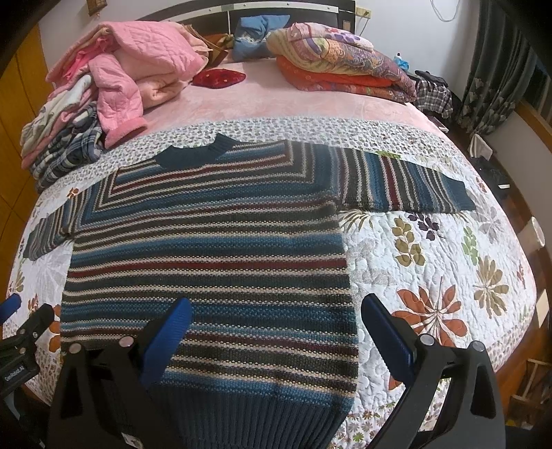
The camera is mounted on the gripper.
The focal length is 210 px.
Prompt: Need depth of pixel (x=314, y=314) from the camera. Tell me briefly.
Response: 246mm from the camera.

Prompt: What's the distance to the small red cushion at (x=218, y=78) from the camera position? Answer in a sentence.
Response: It's about 691mm away.

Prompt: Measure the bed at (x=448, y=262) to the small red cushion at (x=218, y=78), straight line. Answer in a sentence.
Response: The distance is about 989mm.

